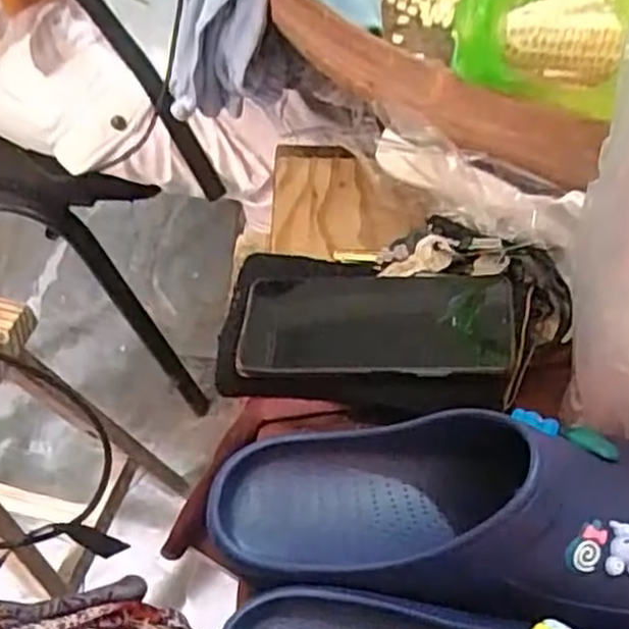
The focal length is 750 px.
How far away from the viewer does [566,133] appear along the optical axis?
475mm

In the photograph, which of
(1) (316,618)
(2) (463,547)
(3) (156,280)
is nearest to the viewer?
(2) (463,547)

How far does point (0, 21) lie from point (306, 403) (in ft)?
2.21

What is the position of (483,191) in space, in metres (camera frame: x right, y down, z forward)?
(0.113, -0.076, 0.518)

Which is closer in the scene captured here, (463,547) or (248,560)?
(463,547)

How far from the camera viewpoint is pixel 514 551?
0.33 meters

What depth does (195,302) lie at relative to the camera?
1.47 m

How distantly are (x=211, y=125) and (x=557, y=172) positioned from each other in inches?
19.55

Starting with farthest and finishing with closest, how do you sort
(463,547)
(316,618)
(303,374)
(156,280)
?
(156,280) > (303,374) > (316,618) > (463,547)

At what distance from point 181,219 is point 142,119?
2.531 feet

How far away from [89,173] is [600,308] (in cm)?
74.5

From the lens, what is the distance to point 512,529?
0.32m

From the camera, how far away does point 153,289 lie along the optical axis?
4.966ft

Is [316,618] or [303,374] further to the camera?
[303,374]

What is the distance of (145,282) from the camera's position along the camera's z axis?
1.52 meters

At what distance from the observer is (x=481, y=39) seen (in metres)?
0.45

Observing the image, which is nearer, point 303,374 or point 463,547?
point 463,547

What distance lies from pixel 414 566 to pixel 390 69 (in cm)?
35.4

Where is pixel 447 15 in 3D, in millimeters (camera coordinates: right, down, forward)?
(118, -249, 716)

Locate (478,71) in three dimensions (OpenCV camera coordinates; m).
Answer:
(0.101, -0.140, 0.488)

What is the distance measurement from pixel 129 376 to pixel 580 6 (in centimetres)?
99.4

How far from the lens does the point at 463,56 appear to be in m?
0.48

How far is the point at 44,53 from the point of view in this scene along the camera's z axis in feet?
3.12
